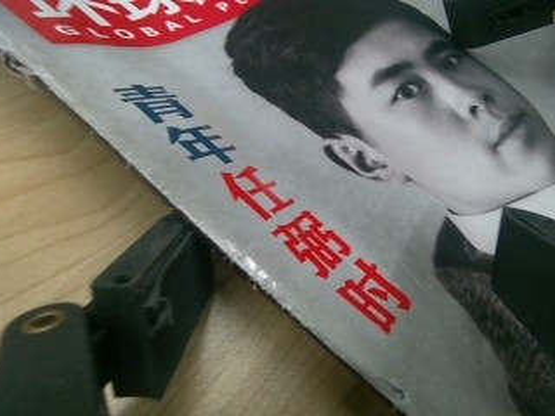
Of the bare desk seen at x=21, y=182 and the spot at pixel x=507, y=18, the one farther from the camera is the spot at pixel x=507, y=18.
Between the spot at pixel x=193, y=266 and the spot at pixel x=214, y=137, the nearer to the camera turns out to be the spot at pixel x=193, y=266.
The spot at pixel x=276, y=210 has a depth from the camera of 4 inches.
